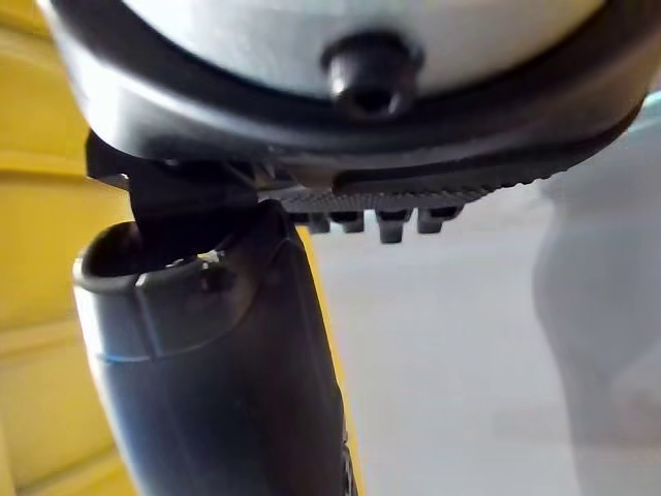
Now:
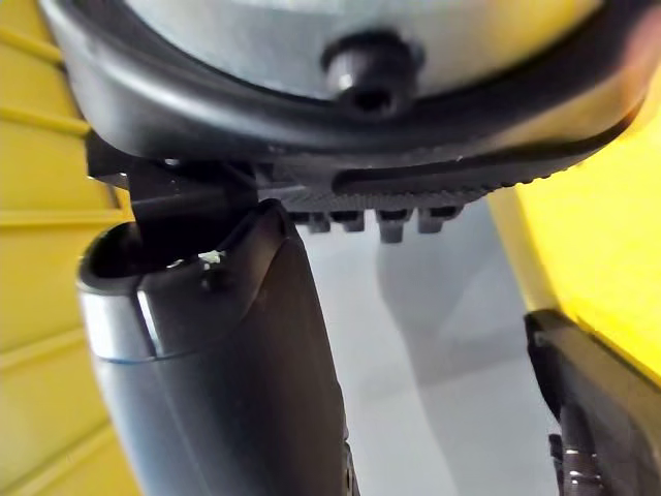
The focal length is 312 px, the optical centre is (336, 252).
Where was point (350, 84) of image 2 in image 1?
moved
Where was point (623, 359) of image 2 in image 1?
out of view
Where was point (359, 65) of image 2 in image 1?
moved
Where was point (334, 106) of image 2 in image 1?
moved
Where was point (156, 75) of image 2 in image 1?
moved
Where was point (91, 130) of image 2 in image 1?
on the gripper
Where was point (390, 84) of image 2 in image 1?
on the gripper
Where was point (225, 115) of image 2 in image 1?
moved
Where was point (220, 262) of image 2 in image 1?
on the gripper
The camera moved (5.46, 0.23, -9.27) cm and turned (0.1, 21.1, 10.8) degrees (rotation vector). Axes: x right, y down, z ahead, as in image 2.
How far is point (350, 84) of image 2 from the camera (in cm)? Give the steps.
In image 1: it moved, so can't triangulate
Estimated depth ~ 5.4 cm
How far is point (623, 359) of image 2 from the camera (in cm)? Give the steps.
In image 1: out of view, so can't triangulate
Estimated depth ~ 12.9 cm
